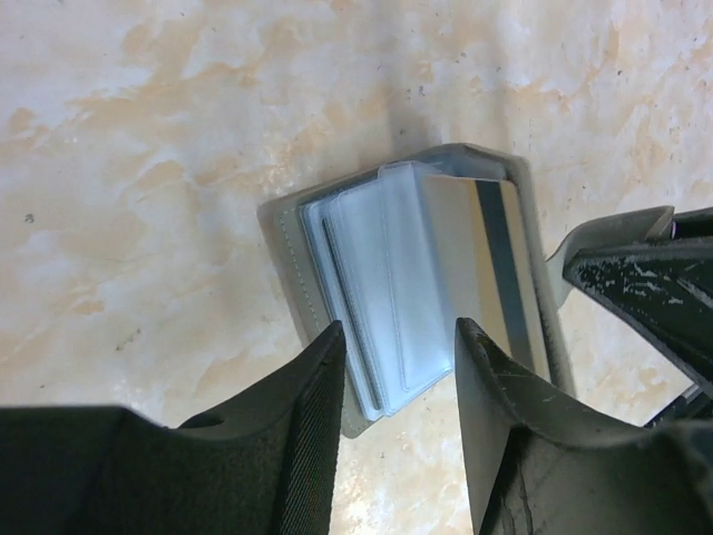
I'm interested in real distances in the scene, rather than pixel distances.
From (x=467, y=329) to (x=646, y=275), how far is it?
0.069 m

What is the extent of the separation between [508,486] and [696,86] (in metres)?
0.356

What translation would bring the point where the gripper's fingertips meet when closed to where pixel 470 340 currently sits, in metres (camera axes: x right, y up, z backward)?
(0.014, 0.001, 0.030)

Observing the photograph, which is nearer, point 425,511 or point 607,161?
point 425,511

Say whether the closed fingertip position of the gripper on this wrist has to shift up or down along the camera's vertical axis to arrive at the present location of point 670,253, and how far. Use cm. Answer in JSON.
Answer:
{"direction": "up", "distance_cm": 2.4}

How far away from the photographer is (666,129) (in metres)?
0.298

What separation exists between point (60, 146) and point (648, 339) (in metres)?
0.192

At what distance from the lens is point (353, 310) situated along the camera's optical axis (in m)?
0.183

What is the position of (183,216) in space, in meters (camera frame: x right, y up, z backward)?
(-0.055, 0.016, -0.161)

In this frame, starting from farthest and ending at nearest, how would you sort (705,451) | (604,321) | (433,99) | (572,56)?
(604,321) > (572,56) > (433,99) > (705,451)

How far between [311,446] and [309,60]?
13.6 centimetres

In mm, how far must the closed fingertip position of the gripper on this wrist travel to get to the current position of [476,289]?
42

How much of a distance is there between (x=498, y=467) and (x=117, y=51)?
14.8 centimetres

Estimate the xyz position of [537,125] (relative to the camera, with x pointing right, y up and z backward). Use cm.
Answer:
(9.2, 7.2, -23.5)

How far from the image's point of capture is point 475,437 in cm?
9.9

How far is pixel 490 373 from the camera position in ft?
0.312

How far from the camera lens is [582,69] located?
24.5 centimetres

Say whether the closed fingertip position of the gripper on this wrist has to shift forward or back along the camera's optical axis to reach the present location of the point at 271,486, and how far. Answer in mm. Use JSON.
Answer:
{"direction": "back", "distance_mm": 88}

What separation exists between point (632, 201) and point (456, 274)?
181 millimetres

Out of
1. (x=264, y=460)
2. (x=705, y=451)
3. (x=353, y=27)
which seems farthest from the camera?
(x=353, y=27)

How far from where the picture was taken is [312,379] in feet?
0.315

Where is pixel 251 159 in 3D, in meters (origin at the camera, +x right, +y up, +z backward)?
(-0.035, 0.037, -0.168)

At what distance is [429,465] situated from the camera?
0.240 metres

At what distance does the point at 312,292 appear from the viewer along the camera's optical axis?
18.4 centimetres

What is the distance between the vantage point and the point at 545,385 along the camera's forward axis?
0.090 meters

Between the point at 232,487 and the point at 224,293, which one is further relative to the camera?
the point at 224,293

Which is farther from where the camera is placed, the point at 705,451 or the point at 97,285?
the point at 97,285
